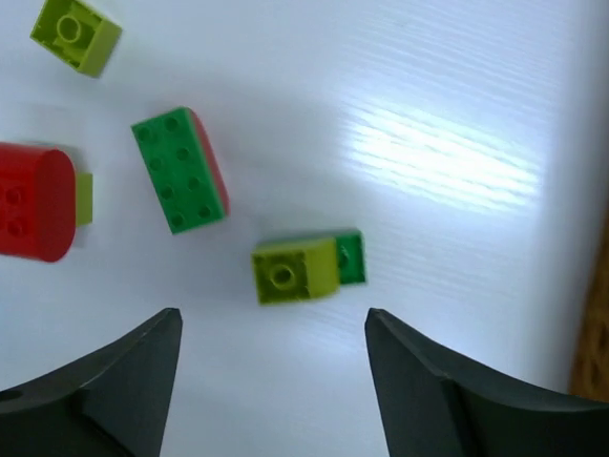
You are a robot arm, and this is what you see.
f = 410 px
Starting at the red lego at (24,183) and applying the offset to the yellow-green lego at (292,270) twice, on which side of the yellow-green lego at (292,270) do you land, right or left? -> Right.
If a bug swapped left and right in a detector, which object would it wrongly call the right one, the small green brick at (349,244) or the red lego at (24,183)? -> The red lego.
